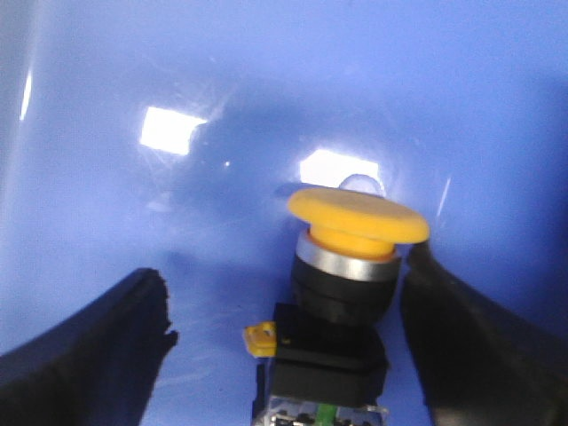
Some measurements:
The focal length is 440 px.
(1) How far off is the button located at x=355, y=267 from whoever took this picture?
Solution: 11.1 centimetres.
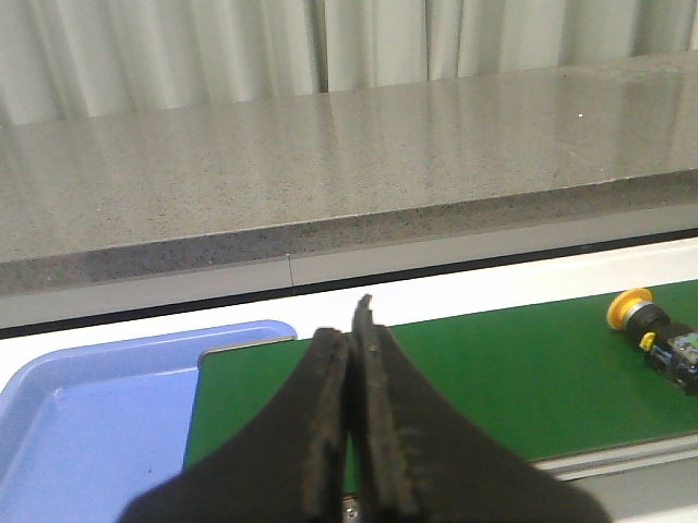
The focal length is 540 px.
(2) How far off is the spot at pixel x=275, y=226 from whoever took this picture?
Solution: 57.7 centimetres.
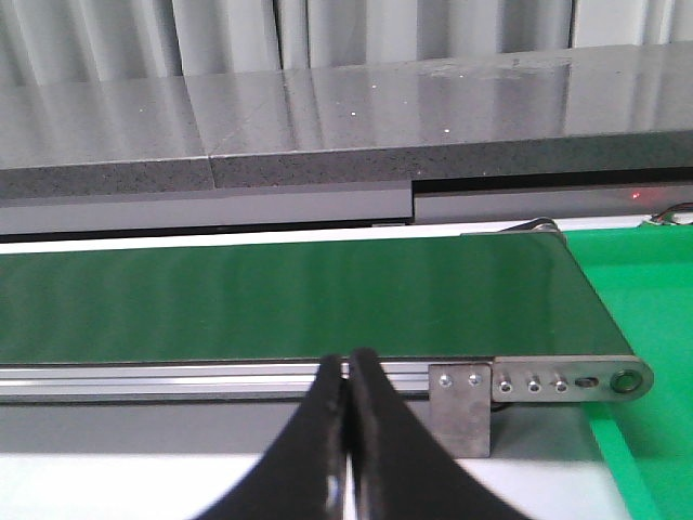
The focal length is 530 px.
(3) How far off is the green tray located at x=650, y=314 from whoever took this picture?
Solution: 37.5 centimetres.
